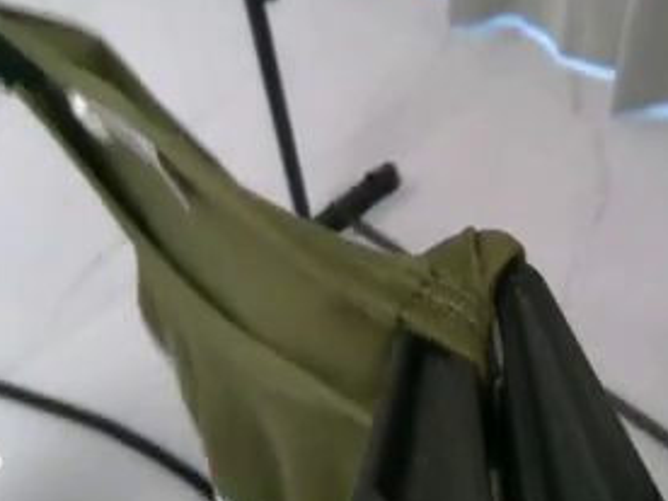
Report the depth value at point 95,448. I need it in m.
1.11
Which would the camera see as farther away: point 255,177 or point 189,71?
point 189,71
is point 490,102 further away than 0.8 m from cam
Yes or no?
yes
